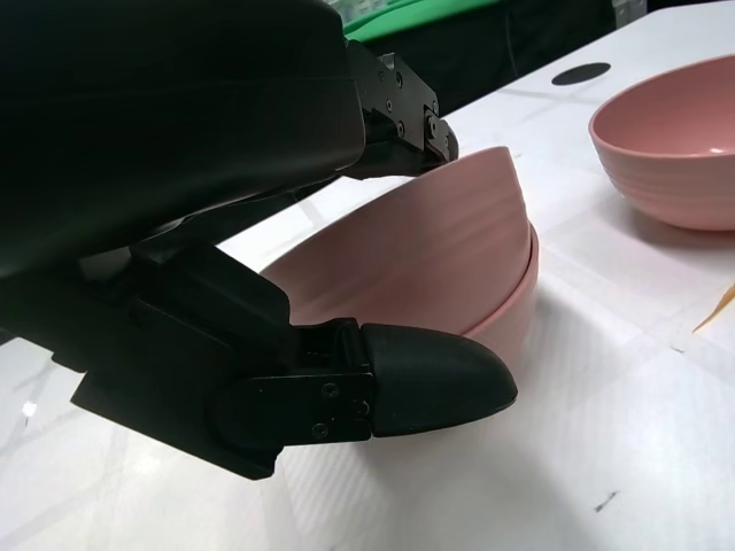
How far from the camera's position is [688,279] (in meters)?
0.21

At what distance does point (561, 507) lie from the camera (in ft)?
0.49

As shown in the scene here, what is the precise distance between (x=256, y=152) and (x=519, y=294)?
0.11 metres

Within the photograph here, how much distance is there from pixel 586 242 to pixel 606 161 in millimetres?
51

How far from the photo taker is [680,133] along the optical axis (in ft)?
0.87

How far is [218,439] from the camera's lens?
9.1 cm

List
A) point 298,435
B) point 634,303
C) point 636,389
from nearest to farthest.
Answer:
point 298,435
point 636,389
point 634,303

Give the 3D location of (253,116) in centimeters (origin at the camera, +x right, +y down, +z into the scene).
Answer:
(-1.8, -2.4, 6.8)

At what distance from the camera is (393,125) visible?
4.91 inches

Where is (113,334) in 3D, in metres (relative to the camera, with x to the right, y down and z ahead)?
(-0.045, 0.010, 0.078)

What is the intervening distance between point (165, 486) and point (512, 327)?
187mm

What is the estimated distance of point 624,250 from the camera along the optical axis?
0.796ft

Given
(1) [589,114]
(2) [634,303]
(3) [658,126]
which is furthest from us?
(1) [589,114]

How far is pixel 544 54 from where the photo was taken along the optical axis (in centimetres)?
84.7

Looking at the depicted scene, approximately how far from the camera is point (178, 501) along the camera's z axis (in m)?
0.21

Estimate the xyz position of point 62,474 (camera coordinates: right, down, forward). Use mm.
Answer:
(-181, 116, 262)

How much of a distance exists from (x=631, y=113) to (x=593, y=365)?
161mm

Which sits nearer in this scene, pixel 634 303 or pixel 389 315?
pixel 389 315

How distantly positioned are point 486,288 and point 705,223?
13.4 cm

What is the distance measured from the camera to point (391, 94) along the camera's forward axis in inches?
4.81

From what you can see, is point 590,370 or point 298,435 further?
point 590,370

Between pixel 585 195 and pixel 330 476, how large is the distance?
235mm

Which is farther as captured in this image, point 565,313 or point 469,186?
point 565,313
